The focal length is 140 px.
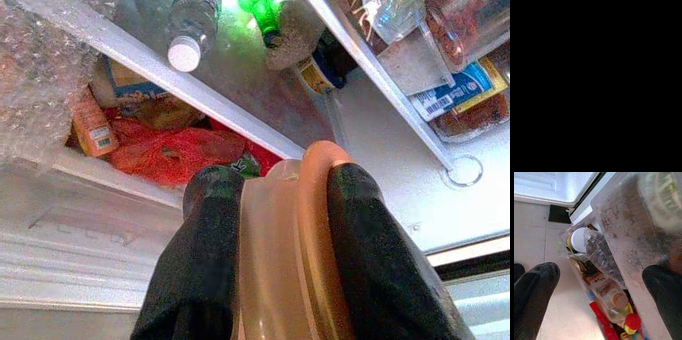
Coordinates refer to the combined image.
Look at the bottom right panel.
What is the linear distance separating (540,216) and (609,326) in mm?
499

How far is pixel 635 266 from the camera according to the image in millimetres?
125

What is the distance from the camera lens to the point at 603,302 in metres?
0.334

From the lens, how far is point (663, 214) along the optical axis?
87 millimetres

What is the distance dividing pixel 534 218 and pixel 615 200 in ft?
1.833

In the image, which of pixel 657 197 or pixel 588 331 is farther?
pixel 588 331

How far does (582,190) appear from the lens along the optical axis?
1.464ft

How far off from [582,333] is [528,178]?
686 millimetres

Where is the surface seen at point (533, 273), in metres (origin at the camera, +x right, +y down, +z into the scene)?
(-0.034, 0.009, 0.073)

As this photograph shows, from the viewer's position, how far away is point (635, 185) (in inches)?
3.72

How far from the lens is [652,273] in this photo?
90 millimetres

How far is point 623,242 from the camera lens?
0.129m

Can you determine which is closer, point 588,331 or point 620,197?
point 620,197

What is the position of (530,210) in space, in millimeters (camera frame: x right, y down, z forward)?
(-283, -190, 573)

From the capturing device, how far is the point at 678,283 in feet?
0.242

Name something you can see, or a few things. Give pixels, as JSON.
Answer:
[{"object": "clear plastic bin", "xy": [642, 231]}]

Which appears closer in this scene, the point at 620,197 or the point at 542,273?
the point at 542,273
